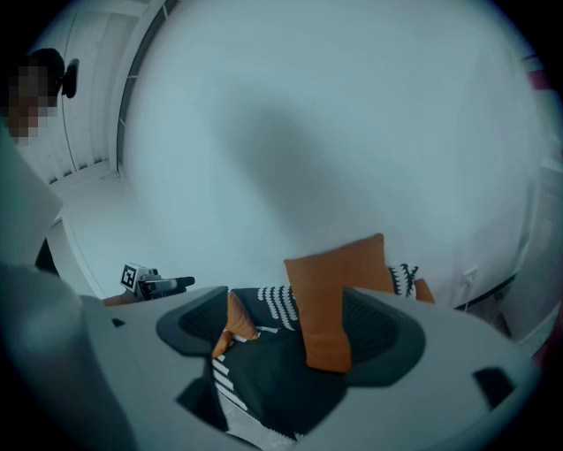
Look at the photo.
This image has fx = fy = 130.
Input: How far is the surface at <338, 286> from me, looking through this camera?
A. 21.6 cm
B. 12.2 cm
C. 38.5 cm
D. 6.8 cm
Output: C.
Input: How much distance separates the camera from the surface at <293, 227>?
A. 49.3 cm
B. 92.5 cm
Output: A.
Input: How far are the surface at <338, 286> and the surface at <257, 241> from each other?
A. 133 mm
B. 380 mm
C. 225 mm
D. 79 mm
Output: B.
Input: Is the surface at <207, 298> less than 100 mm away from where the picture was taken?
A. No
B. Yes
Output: B.
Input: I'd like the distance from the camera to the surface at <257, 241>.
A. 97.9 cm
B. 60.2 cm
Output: B.
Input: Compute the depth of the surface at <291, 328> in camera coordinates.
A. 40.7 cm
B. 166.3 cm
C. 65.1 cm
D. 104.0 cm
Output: C.
